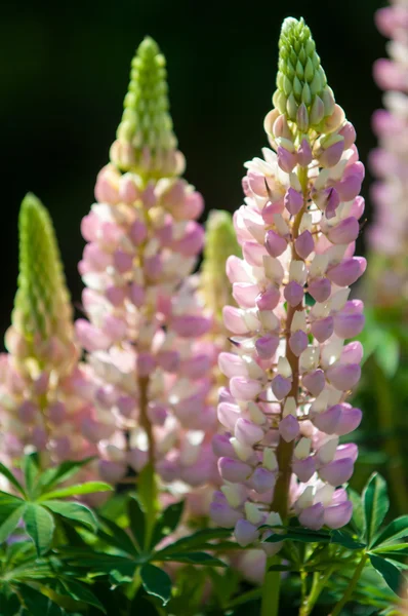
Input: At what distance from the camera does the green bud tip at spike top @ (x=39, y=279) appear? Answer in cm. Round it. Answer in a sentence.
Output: The green bud tip at spike top @ (x=39, y=279) appears at a camera distance of 89 cm.
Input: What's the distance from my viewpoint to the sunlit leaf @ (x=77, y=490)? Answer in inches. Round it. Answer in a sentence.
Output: The distance between the lens and the sunlit leaf @ (x=77, y=490) is 30 in.
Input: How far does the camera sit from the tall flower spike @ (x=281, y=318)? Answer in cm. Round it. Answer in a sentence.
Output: From the viewpoint of this photo, the tall flower spike @ (x=281, y=318) is 74 cm away.
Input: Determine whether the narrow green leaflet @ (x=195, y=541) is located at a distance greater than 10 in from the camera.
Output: Yes.
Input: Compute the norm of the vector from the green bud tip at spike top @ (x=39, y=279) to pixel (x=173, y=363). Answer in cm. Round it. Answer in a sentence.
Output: The actual distance between the green bud tip at spike top @ (x=39, y=279) and pixel (x=173, y=363) is close to 10 cm.
